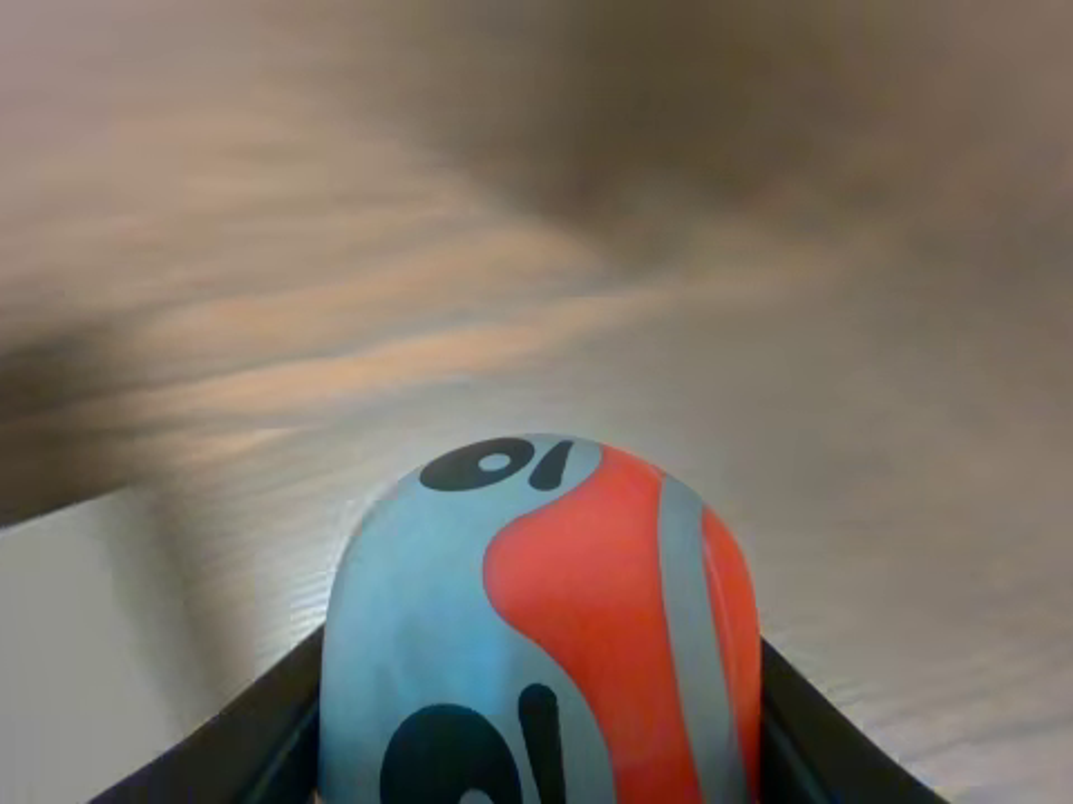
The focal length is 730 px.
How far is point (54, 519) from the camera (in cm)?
23.6
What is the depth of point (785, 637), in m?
0.238
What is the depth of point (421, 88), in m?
0.228
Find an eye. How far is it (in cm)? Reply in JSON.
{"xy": [475, 467], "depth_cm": 8.2}
